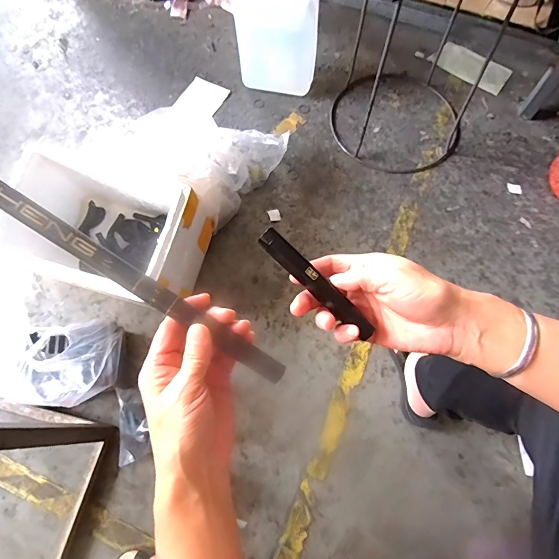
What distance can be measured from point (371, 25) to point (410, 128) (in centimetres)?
35.3

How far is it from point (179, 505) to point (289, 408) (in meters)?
0.504

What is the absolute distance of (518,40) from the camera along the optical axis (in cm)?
87.9

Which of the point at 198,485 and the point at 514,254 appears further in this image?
the point at 514,254

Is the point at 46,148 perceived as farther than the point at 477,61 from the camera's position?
No

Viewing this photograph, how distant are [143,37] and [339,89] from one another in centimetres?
60.0

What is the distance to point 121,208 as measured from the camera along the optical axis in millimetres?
858

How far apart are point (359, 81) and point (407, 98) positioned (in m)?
0.165

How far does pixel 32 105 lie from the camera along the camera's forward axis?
3.403ft

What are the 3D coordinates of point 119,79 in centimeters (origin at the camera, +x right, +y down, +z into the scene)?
(-44.9, -56.2, 107.1)

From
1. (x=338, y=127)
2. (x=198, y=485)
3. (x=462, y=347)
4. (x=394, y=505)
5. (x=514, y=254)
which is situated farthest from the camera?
(x=338, y=127)

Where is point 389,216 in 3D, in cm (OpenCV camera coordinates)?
(27.4, -15.6, 92.1)

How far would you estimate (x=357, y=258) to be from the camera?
1.084 ft

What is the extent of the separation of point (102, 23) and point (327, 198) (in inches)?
34.51

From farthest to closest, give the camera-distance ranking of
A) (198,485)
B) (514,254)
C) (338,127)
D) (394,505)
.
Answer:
1. (338,127)
2. (514,254)
3. (394,505)
4. (198,485)

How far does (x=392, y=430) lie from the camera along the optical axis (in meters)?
0.723

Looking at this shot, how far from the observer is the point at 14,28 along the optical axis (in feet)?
3.708

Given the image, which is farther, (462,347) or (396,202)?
(396,202)

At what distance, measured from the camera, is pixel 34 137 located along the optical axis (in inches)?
39.01

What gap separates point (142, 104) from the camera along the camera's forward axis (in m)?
1.043

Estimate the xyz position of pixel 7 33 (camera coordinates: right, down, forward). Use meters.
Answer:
(-0.797, -0.720, 1.124)

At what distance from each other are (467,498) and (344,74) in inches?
42.56

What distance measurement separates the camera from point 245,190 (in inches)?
36.14
